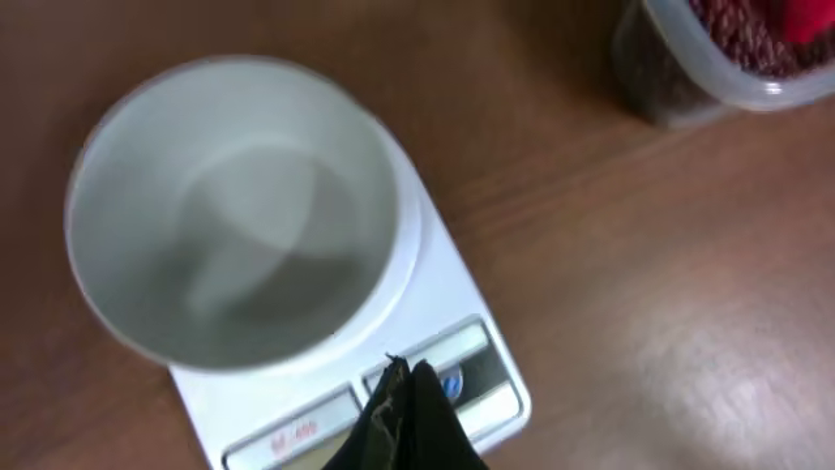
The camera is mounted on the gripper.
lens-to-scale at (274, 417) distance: 204 millimetres
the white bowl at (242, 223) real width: 146 millimetres
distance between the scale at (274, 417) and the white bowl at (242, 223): 94 millimetres
